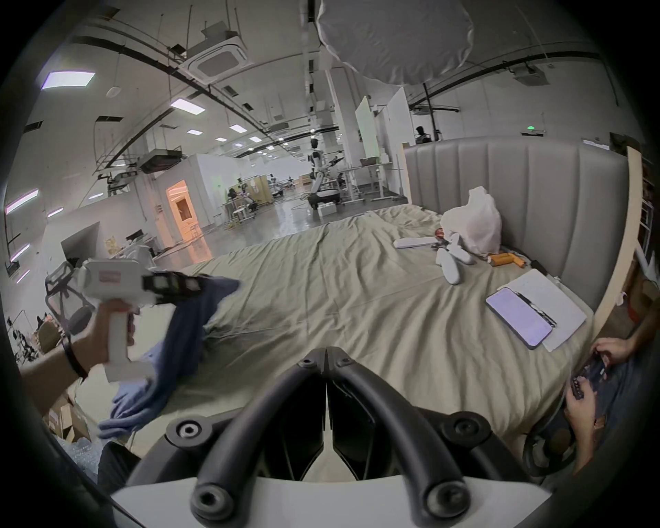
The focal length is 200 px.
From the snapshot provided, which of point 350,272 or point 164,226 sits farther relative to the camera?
point 164,226

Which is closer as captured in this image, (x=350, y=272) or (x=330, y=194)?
(x=350, y=272)

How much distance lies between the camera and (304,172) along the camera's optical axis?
694.7 cm

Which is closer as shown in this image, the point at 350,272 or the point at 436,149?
the point at 350,272

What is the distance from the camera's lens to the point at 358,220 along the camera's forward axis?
3.469ft

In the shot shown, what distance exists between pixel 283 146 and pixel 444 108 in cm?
792.7

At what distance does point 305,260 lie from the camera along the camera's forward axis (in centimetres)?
74.4

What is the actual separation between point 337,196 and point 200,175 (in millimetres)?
5292

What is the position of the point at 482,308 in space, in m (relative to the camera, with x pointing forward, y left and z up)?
(0.328, -0.323, -0.094)

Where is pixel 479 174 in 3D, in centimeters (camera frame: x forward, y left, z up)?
(49.7, -51.1, 30.9)

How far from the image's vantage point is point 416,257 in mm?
574

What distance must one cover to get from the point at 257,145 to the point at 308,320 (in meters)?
8.178

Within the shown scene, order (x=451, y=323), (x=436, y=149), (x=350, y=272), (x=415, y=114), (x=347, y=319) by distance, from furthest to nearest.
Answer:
(x=415, y=114) > (x=436, y=149) > (x=350, y=272) > (x=347, y=319) > (x=451, y=323)

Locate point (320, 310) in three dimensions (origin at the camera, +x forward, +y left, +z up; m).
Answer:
(0.466, 0.023, -0.111)

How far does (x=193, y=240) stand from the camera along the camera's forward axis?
5601 mm

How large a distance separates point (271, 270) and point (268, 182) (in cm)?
708.8

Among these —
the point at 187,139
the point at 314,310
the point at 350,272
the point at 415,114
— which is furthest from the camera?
the point at 415,114

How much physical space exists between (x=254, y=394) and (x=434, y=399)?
11.80 inches

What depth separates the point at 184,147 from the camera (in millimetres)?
5218

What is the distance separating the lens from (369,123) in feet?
10.566

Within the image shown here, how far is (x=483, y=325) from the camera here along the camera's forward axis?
293mm

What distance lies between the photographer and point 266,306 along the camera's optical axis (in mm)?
529

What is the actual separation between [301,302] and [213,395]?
31.8 centimetres
